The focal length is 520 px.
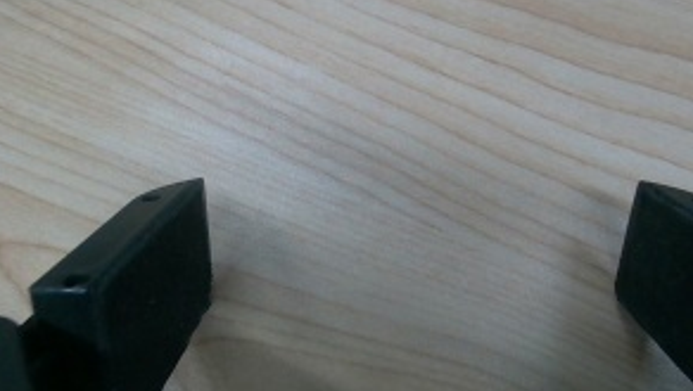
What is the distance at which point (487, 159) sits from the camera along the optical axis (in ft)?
0.376

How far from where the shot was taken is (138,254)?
6.9 centimetres

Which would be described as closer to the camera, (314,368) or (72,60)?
(314,368)

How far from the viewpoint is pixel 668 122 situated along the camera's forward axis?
0.387ft

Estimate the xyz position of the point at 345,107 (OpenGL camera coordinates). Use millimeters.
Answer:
(0, 21, -122)

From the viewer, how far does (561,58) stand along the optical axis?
0.127m

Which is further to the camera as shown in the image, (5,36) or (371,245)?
(5,36)

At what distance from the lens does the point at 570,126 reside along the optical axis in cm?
11.8

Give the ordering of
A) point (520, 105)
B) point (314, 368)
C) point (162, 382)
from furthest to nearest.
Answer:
point (520, 105) → point (314, 368) → point (162, 382)

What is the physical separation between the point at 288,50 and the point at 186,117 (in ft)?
0.099

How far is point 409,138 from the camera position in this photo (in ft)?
0.387

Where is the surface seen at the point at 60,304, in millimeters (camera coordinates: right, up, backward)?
(-33, -13, -60)

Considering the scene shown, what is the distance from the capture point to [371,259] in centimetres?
10.6

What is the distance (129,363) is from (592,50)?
123mm

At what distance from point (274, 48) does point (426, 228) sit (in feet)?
0.199

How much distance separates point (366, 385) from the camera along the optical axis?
9.6 cm

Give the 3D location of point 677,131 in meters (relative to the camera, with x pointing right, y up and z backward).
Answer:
(0.077, 0.015, -0.117)

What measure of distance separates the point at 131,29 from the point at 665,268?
0.132 m

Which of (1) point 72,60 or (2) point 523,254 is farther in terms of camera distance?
(1) point 72,60

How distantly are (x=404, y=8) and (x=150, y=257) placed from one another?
9.6 centimetres

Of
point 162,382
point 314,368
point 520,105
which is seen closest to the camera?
point 162,382

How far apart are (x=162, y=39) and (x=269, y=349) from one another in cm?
8.4

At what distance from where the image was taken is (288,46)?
0.131m
